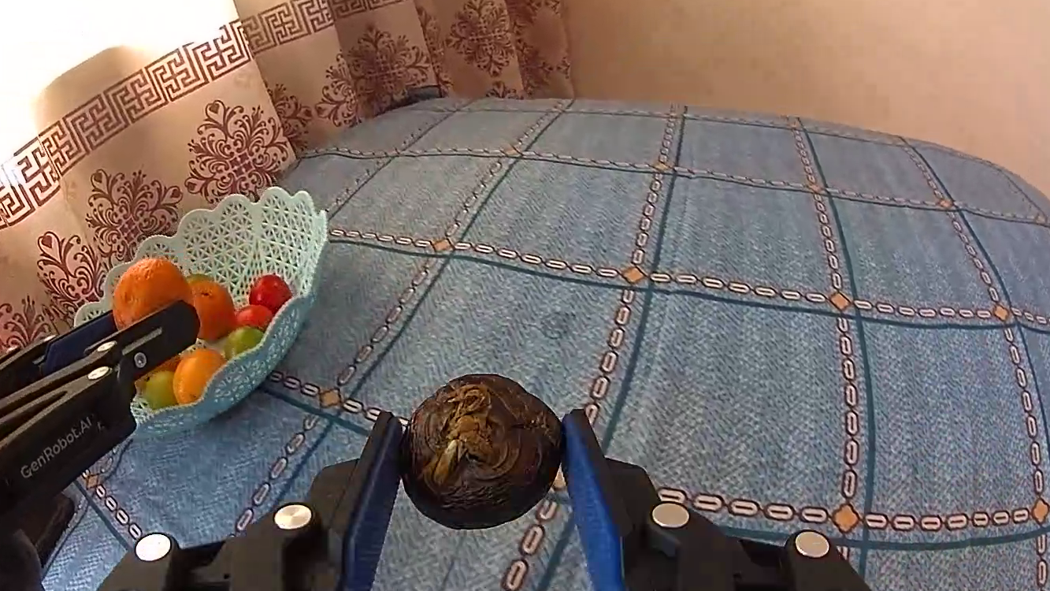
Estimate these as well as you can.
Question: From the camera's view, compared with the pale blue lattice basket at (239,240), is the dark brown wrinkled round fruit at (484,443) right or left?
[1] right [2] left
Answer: 1

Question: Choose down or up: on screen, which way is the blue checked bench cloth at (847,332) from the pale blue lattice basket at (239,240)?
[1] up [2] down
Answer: 2

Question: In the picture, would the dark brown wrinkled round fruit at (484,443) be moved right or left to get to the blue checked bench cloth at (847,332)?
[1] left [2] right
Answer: 2

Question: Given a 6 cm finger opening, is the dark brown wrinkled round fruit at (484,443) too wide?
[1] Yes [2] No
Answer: 2

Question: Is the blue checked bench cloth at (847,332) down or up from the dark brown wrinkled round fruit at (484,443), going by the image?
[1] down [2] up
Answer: 2

